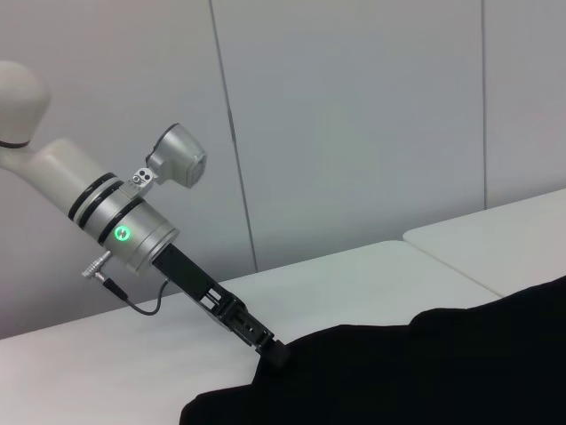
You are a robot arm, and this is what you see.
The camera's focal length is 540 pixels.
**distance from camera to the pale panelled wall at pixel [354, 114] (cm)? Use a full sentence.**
From where the picture was taken, the pale panelled wall at pixel [354, 114] is about 78.1 centimetres away.

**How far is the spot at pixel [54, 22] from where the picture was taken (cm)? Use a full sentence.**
The distance between the lens and the spot at pixel [54, 22] is 66.7 centimetres.

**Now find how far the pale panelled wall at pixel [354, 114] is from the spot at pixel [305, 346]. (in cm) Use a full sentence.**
The straight-line distance between the spot at pixel [305, 346] and the pale panelled wall at pixel [354, 114] is 37.4 centimetres.

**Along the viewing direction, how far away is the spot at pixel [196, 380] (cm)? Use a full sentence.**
The spot at pixel [196, 380] is at a depth of 53.1 centimetres.

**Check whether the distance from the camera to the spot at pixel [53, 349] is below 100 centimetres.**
Yes

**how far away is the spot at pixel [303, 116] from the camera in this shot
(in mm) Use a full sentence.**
Measured from the camera, the spot at pixel [303, 116] is 767 millimetres away.

